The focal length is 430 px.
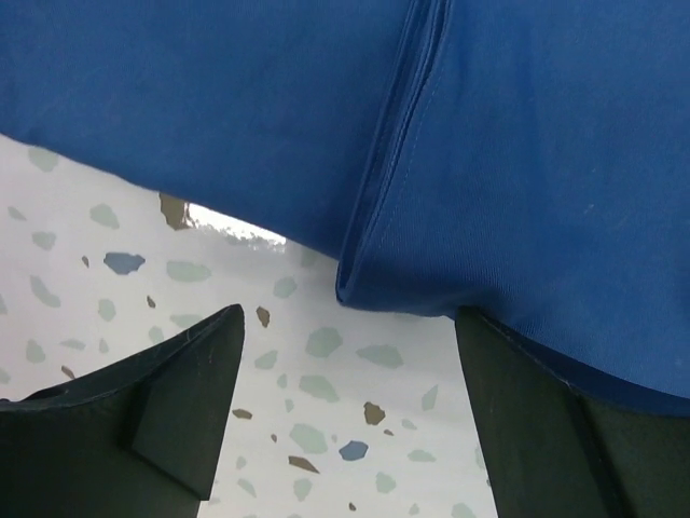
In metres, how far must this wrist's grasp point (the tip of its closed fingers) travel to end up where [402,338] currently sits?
0.05

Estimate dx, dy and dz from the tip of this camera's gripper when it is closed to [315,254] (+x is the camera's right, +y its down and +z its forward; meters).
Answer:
(-0.015, -0.023, 0.032)

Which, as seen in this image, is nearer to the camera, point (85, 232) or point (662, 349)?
point (662, 349)

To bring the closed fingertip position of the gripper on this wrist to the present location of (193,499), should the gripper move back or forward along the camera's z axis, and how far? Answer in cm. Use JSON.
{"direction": "back", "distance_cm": 4.6}

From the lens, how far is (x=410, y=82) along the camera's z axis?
128mm

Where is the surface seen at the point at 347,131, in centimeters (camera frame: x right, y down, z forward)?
(-0.2, -4.4, 14.0)

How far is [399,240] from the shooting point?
0.14 meters

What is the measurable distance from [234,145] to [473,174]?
3.27 inches

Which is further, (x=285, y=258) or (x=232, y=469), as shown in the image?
(x=232, y=469)

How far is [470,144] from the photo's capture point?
132 millimetres

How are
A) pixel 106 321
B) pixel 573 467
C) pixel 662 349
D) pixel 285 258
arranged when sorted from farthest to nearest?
1. pixel 106 321
2. pixel 285 258
3. pixel 662 349
4. pixel 573 467

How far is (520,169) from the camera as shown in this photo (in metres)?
0.13

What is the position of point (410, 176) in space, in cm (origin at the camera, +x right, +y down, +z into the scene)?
(1.8, -2.9, 13.8)

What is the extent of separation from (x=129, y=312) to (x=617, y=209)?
0.674 ft

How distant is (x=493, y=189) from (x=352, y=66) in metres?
0.06

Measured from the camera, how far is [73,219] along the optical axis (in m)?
0.19

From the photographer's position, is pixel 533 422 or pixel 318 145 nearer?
pixel 533 422

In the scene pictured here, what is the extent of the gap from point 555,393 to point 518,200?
0.07 meters

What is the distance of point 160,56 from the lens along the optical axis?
147mm

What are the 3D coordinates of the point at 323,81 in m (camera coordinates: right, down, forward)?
(-0.010, -0.059, 0.136)

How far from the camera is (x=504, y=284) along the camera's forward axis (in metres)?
0.14

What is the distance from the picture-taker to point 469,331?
13.5 centimetres

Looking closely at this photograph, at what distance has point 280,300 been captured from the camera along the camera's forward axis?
0.626 feet

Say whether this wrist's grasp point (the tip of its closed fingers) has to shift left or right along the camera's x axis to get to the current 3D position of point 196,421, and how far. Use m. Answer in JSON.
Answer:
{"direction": "left", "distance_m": 0.038}

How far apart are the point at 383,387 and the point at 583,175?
12.6 centimetres

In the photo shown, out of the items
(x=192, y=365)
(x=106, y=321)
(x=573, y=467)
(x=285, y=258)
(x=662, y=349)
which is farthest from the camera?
(x=106, y=321)

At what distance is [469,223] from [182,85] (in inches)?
4.36
